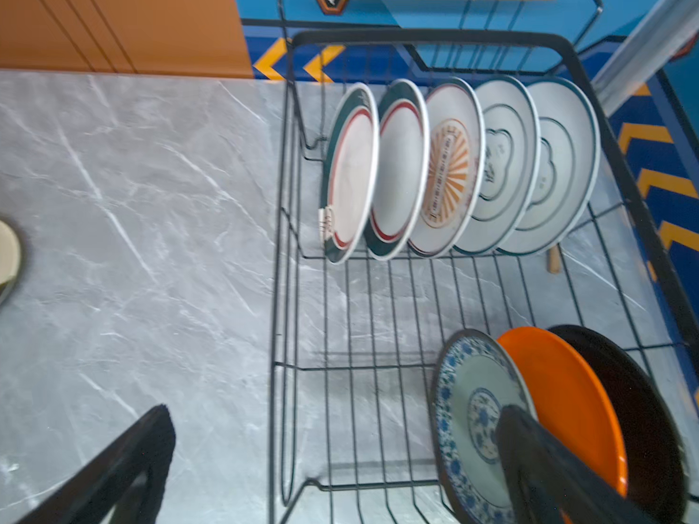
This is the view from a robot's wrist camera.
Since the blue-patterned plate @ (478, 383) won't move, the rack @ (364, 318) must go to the right in the image to meet it.
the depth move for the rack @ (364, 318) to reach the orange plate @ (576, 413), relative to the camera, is closer
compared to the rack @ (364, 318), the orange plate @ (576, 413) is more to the right in this shot.
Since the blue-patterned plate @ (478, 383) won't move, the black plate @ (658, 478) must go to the left in the image to meet it.
